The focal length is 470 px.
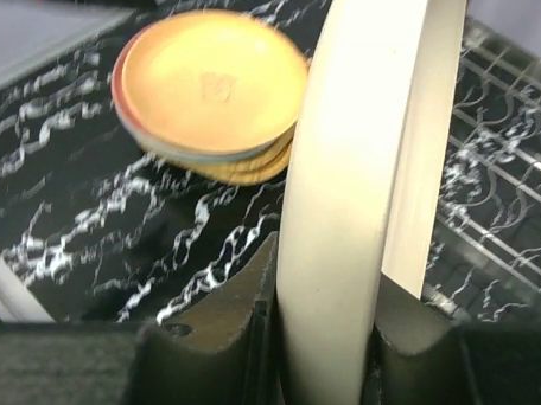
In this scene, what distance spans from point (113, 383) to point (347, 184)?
4.7cm

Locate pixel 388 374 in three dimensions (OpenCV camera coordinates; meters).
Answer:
(0.017, 0.025, 0.066)

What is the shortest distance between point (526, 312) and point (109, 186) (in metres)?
0.474

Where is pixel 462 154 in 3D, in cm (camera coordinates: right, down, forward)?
(24.3, -6.1, 56.6)

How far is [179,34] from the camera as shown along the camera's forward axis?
547 millimetres

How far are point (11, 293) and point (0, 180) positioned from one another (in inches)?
5.42

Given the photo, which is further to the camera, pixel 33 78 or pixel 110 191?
pixel 33 78

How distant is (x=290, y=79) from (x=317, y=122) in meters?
0.479

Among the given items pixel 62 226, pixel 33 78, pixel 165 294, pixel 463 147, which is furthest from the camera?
pixel 33 78

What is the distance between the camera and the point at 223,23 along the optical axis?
0.555m

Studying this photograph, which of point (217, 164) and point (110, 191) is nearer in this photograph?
point (217, 164)

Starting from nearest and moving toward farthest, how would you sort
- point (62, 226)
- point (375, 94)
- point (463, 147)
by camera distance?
point (375, 94) → point (62, 226) → point (463, 147)

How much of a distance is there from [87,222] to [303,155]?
1.585ft

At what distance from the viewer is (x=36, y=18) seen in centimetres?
67.9

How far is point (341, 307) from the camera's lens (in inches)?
3.13

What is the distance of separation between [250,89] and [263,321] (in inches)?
18.39

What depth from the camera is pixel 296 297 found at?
84 millimetres

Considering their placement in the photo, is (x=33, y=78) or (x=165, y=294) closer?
(x=165, y=294)

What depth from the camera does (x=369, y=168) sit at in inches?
2.88

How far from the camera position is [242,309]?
88mm

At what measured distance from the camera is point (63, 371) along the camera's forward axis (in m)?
0.034

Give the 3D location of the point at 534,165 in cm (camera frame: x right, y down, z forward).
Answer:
(33.6, -4.7, 55.9)

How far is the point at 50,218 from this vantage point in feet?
1.710
